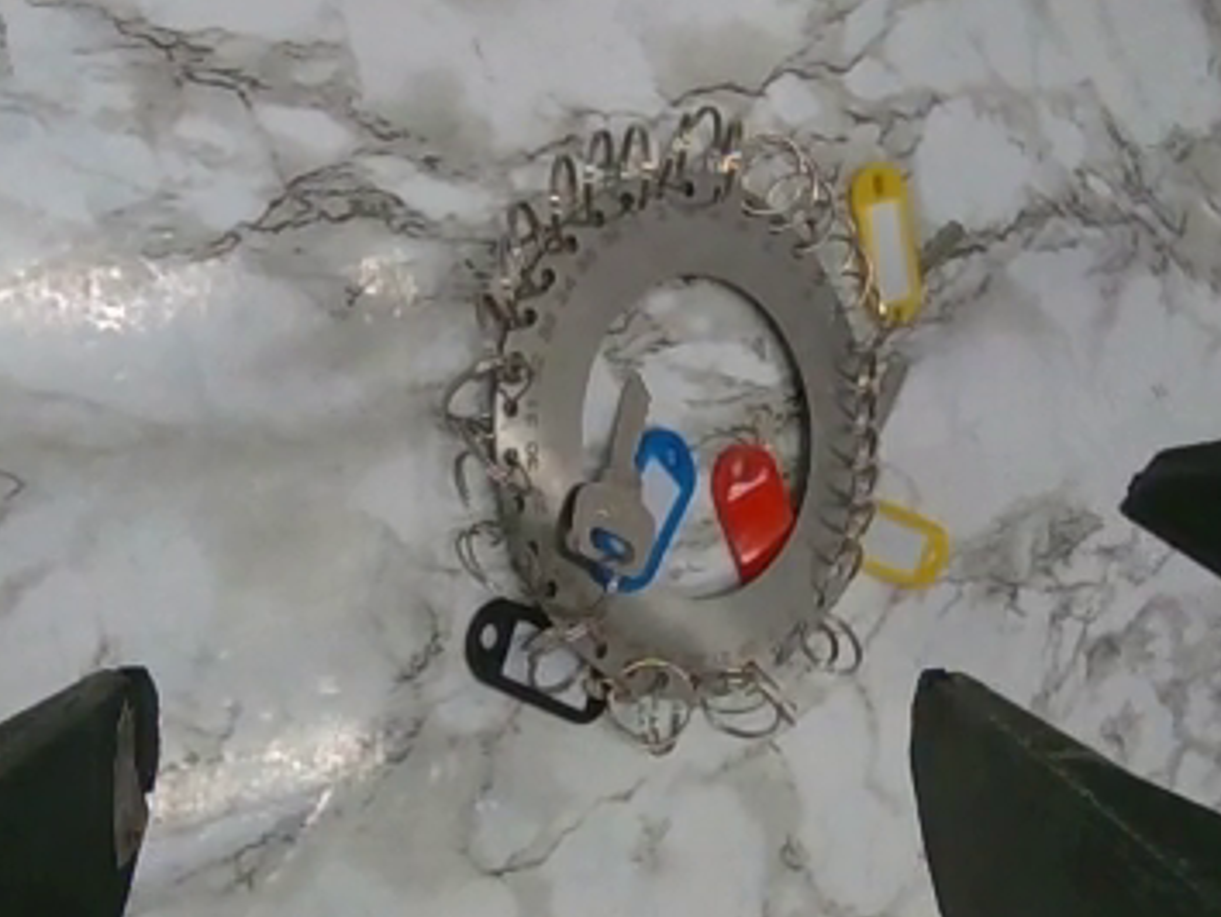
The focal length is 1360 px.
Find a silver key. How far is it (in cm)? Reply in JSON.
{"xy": [612, 522], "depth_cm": 33.9}
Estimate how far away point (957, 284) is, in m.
0.445
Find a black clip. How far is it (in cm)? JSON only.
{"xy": [494, 642], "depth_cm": 32.4}
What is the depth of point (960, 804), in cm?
13.2
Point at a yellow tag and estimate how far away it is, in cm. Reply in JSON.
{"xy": [877, 194], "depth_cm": 40.7}
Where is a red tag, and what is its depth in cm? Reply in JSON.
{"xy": [757, 511], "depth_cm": 38.1}
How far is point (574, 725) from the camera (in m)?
0.345
